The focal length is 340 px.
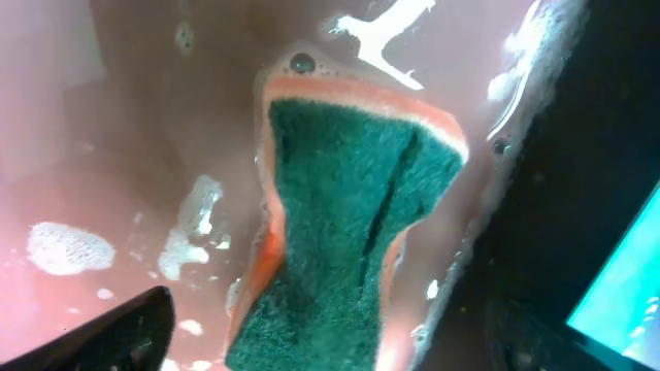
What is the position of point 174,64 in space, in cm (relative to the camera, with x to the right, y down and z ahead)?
(-4.1, -3.2, 8.8)

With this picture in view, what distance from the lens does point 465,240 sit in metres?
0.113

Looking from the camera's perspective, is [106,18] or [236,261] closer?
[106,18]

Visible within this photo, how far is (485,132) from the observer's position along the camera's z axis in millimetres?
100

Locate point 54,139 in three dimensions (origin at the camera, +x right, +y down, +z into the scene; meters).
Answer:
(-0.079, -0.013, 0.095)

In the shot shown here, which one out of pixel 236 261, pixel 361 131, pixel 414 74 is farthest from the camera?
pixel 236 261

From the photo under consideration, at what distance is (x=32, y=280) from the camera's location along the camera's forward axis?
0.114 m

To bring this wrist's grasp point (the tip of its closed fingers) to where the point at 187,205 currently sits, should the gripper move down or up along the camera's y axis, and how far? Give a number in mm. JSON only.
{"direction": "up", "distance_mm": 28}

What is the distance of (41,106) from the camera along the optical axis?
9.1 centimetres

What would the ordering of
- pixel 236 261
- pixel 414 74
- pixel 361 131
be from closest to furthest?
1. pixel 361 131
2. pixel 414 74
3. pixel 236 261

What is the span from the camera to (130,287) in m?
0.117

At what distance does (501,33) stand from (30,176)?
14.1 cm

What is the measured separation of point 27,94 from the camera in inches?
3.51

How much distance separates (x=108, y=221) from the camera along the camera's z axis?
0.347 feet

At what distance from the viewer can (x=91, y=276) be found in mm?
114

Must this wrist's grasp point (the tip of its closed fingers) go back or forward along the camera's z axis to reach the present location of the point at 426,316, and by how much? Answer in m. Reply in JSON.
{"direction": "forward", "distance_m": 0.034}

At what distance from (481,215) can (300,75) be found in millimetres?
71

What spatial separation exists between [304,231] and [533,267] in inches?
2.39

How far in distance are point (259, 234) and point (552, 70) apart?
0.099 meters

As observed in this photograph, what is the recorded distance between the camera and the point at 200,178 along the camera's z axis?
0.102 metres

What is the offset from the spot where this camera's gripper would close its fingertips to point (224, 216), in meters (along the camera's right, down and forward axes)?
(-0.033, -0.024, 0.012)

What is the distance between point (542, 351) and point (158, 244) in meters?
0.111

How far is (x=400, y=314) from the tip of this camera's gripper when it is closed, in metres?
0.046

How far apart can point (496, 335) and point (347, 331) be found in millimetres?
41

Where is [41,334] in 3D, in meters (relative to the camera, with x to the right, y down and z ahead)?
(-0.108, 0.055, 0.124)

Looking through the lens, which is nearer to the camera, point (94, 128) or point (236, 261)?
point (94, 128)

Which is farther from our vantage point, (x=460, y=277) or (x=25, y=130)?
(x=460, y=277)
